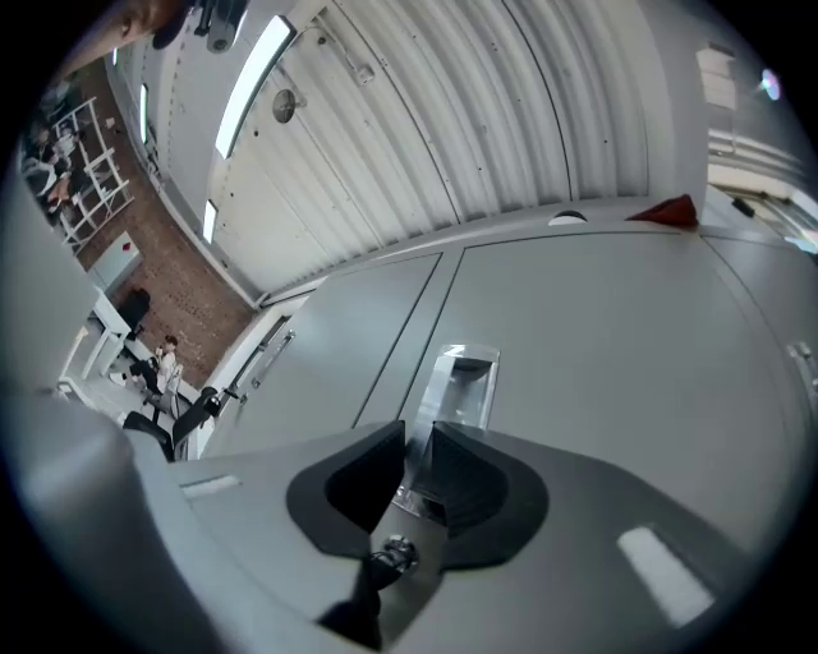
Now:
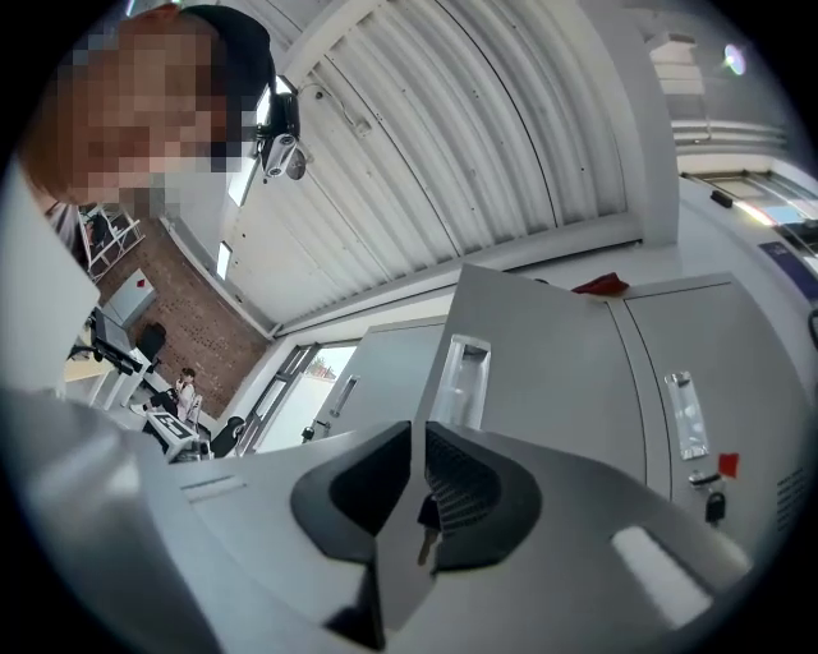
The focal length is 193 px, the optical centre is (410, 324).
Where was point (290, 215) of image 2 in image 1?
[280, 171]
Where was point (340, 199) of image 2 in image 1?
[333, 153]
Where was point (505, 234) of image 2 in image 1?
[514, 202]
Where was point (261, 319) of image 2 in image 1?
[247, 287]
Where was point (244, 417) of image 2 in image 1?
[224, 387]
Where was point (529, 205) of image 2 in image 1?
[544, 172]
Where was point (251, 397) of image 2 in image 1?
[232, 368]
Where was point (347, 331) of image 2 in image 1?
hidden
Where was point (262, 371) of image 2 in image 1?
[245, 341]
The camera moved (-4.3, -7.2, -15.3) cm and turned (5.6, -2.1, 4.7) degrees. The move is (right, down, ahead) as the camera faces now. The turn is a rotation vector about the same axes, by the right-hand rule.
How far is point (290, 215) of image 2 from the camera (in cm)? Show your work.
Same point in image 1: (280, 171)
Lens distortion: too large to triangulate
Depth by eye ≈ 165.7 cm
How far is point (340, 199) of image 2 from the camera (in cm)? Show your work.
Same point in image 1: (333, 153)
Lens distortion: too large to triangulate
Depth by eye ≈ 138.8 cm
